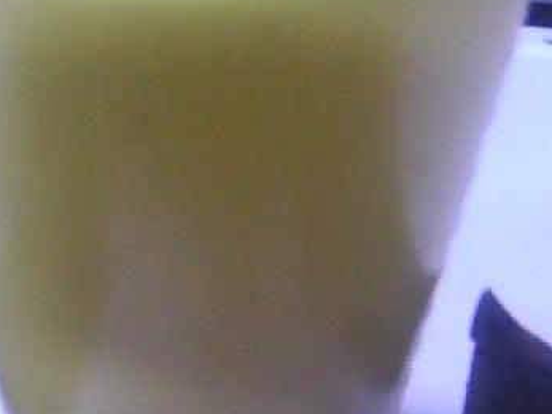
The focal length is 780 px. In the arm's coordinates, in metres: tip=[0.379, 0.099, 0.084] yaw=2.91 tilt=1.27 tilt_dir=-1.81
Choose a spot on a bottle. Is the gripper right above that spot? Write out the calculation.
Bottle: at (199, 124)
Spot straight below the gripper: (214, 386)
Gap right in the picture ≈ -0.002 m
Gap up in the picture ≈ 0.010 m
Picture right, in the arm's axes = (cos(yaw), sin(yaw)) = (cos(2.91), sin(2.91)) = (-0.973, 0.230)
Picture up, in the arm's axes = (-sin(yaw), cos(yaw)) = (-0.230, -0.973)
Move = gap right × picture right + gap up × picture up = -0.002 × (-0.973, 0.230) + 0.010 × (-0.230, -0.973) = (0.000, -0.010) m
Target = tip + move = (0.379, 0.099) + (0.000, -0.010) = (0.379, 0.089) m
Length of the move = √(0.000² + (-0.010)²) = 0.010 m
Lined up (within 0.02 m)? 0.010 < 0.02, so yes
